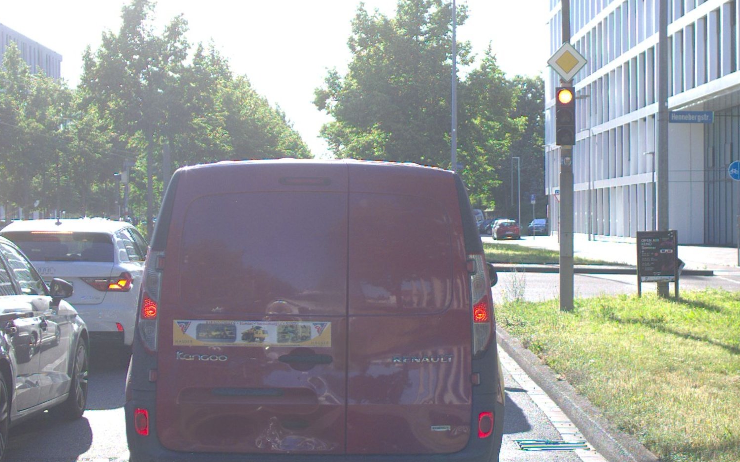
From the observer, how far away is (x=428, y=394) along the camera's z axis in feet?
24.6

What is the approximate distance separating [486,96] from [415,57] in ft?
10.5

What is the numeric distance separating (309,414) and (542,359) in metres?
9.45

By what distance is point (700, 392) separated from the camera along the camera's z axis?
41.8 ft

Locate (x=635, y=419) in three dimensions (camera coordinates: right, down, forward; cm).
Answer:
(180, 127, 1139)

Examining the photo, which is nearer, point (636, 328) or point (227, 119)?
point (636, 328)

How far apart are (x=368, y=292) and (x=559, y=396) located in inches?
283

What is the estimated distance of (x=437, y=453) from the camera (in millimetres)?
7459

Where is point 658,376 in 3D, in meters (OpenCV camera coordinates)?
(2.40, 1.21, 14.05)

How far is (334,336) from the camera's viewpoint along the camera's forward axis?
7.47m

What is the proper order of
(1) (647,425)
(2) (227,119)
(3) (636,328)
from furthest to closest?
1. (2) (227,119)
2. (3) (636,328)
3. (1) (647,425)

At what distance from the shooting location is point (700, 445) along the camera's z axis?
10.2m

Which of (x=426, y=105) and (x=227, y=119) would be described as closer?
(x=426, y=105)

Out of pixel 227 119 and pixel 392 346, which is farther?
pixel 227 119

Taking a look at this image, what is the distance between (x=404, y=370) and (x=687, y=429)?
3.84 meters

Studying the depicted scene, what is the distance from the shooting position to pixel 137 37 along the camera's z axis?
69064 mm

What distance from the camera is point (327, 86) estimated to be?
69746 millimetres

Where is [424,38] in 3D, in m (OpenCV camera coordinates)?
(2.17, -7.65, 67.54)

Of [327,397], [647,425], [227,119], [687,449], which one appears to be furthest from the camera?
[227,119]

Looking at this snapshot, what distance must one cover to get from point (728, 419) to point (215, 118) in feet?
194

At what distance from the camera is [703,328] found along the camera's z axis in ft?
65.1

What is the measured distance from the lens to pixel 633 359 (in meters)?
15.9

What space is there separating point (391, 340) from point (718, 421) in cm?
453
